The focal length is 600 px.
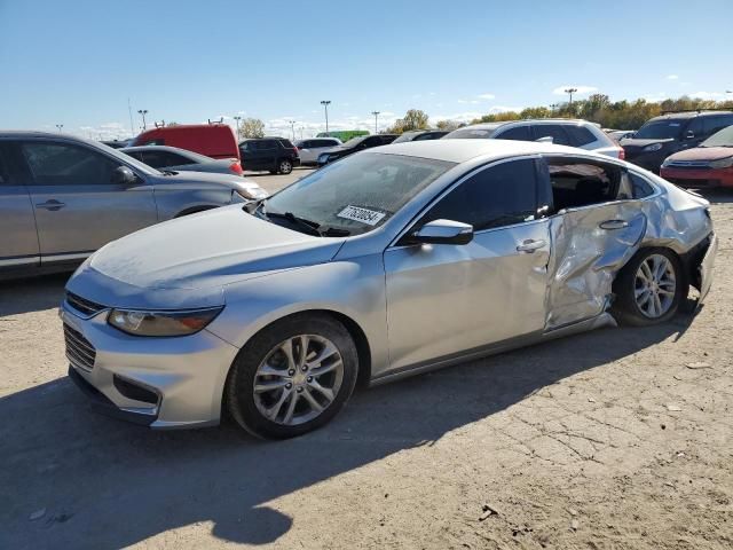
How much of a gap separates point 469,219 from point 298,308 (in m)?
1.31

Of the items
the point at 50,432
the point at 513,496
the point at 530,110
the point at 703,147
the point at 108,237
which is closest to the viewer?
the point at 513,496

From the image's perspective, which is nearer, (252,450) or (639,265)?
(252,450)

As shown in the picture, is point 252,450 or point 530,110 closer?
point 252,450

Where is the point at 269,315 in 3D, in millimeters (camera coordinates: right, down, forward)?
(-485, 204, 3004)

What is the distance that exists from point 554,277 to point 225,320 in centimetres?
230

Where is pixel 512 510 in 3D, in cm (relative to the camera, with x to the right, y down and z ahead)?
(65, 104, 265)

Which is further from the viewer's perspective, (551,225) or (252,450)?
(551,225)

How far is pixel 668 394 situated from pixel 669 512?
1258 millimetres

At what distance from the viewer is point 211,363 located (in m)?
2.93

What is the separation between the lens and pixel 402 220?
3516 mm

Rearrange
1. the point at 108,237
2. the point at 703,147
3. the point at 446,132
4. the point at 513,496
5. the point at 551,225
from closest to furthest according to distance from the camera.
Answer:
the point at 513,496, the point at 551,225, the point at 108,237, the point at 703,147, the point at 446,132

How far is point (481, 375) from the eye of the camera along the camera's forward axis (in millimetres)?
4051

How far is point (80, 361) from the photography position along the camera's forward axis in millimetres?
3215

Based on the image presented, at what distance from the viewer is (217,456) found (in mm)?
3113

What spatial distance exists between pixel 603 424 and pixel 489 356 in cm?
106

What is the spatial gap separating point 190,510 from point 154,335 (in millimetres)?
839

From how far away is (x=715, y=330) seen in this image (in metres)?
4.75

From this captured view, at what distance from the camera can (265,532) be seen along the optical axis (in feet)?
8.31

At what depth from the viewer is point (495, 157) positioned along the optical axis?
3998mm

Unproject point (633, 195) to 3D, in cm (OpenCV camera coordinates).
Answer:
(210, -62, 470)

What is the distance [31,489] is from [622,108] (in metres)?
68.7

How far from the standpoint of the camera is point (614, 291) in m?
4.68
